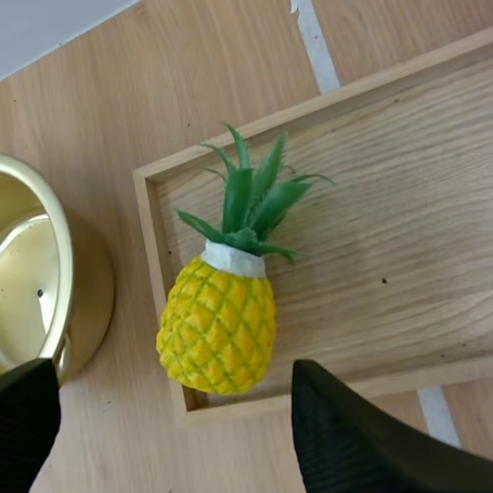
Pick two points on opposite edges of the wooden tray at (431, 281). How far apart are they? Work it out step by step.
Physical size ≈ 16.0 cm
Edge pixels: (350, 84), (399, 391)
Size in pixels = √((399 - 350)² + (391 - 84)²) = 311 px
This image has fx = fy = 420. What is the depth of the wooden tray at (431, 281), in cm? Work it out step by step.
Depth = focal length × physical size / size in pixels = 420 × 16.0 / 311 = 21.6 cm
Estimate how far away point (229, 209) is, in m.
0.20
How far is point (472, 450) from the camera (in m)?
0.20
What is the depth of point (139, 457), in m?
0.27
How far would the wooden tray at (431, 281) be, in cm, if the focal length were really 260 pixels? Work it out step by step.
Depth = focal length × physical size / size in pixels = 260 × 16.0 / 311 = 13.4 cm
